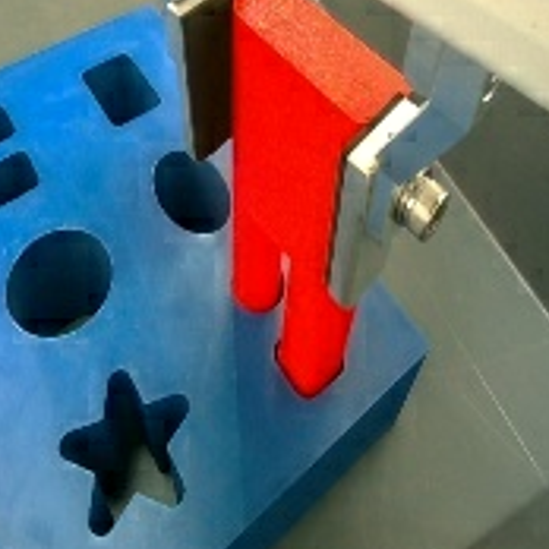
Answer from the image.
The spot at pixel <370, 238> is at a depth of 0.120 m.
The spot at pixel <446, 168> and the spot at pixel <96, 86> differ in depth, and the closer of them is the spot at pixel <96, 86>.
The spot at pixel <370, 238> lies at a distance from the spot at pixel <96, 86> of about 0.207 m.
